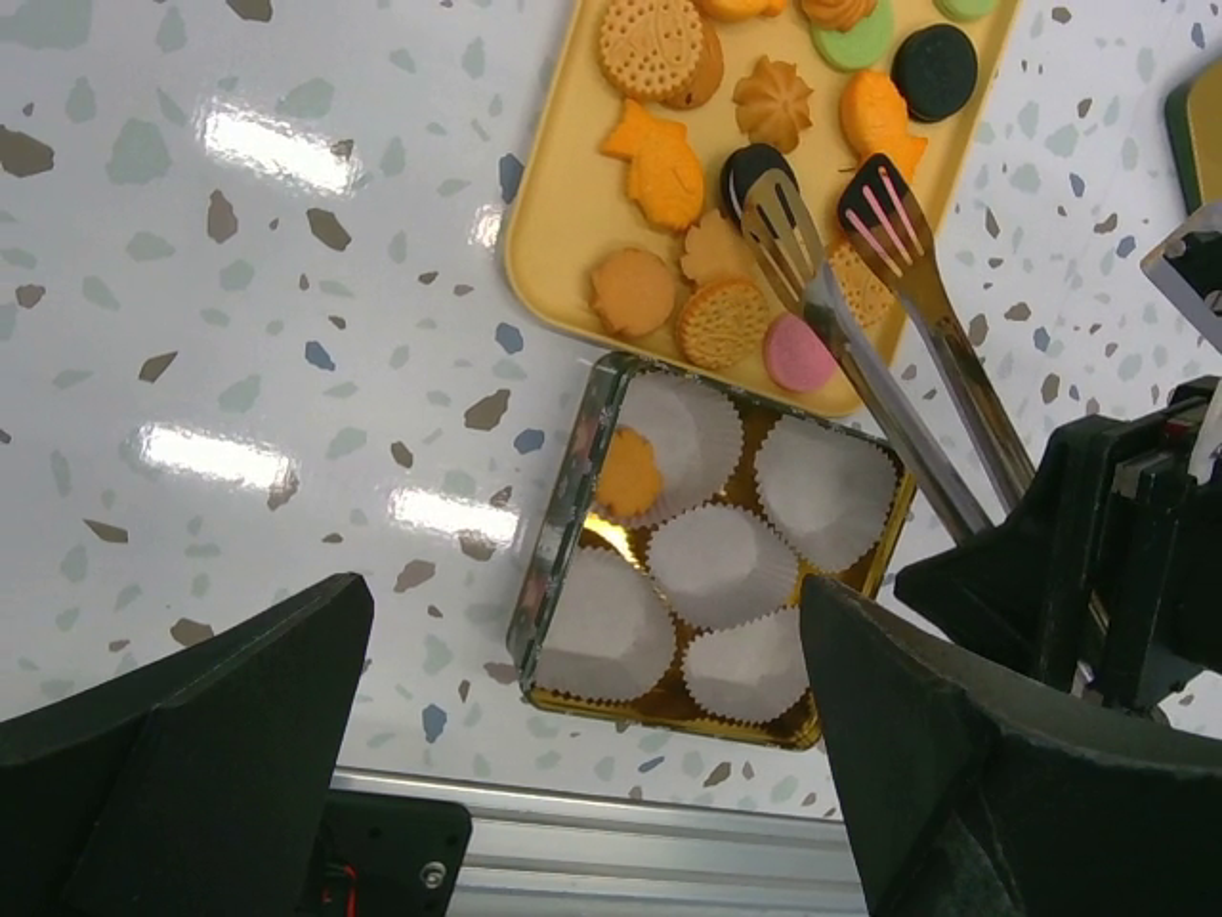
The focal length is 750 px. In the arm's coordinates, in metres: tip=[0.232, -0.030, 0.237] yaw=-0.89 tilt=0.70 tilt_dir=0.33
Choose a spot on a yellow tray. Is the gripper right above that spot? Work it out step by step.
Yellow tray: at (554, 230)
Where the gripper would land: (469, 430)
Gap right in the picture: about 0.043 m
Gap up in the picture: about 0.094 m
Picture right, in the arm's axes = (cos(yaw), sin(yaw)) = (cos(-0.89), sin(-0.89)) = (0.629, -0.777)
Picture up, in the arm's axes = (-sin(yaw), cos(yaw)) = (0.777, 0.629)
Move = gap right * picture right + gap up * picture up = 0.043 * (0.629, -0.777) + 0.094 * (0.777, 0.629) = (0.100, 0.026) m
New position = tip + move = (0.232, -0.030) + (0.100, 0.026) = (0.332, -0.004) m
Distance to move = sqrt(0.100^2 + 0.026^2) = 0.103 m
Lined up (within 0.02 m)? 0.103 >= 0.02, so no
